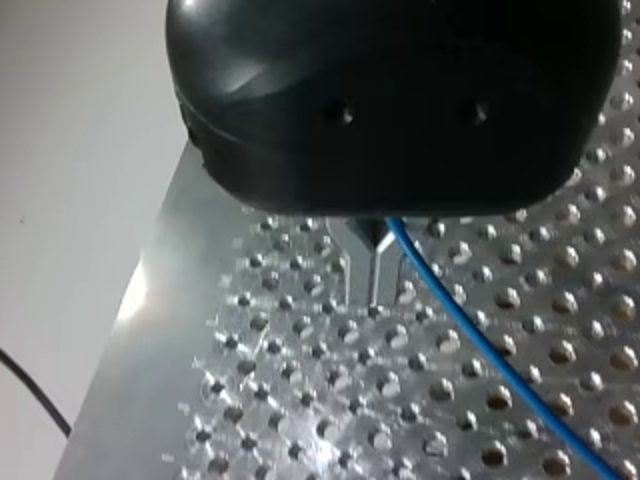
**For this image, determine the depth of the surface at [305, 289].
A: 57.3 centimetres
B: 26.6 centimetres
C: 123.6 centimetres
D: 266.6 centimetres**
B

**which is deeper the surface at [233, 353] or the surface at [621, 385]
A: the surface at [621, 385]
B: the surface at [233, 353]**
B

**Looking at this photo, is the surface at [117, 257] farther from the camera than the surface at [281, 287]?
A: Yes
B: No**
A

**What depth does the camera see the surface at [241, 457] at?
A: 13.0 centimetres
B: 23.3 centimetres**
B

